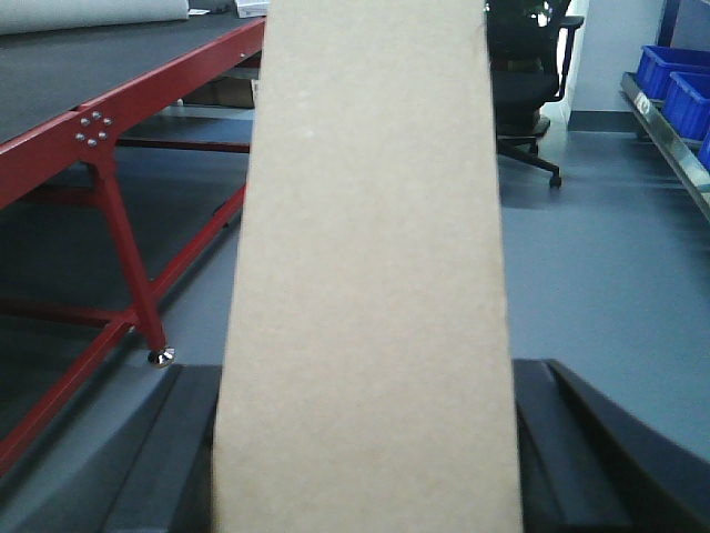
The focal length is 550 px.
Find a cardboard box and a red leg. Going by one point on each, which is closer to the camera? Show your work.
Cardboard box: at (366, 279), depth: about 8.8 cm
Red leg: at (123, 245), depth: about 142.5 cm
Compare the depths: 8.8 < 142.5
Closer: cardboard box
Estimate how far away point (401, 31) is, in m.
0.10
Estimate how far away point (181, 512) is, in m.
0.07
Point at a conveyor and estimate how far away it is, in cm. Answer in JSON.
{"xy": [78, 78], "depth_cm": 146.4}
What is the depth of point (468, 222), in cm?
9.1
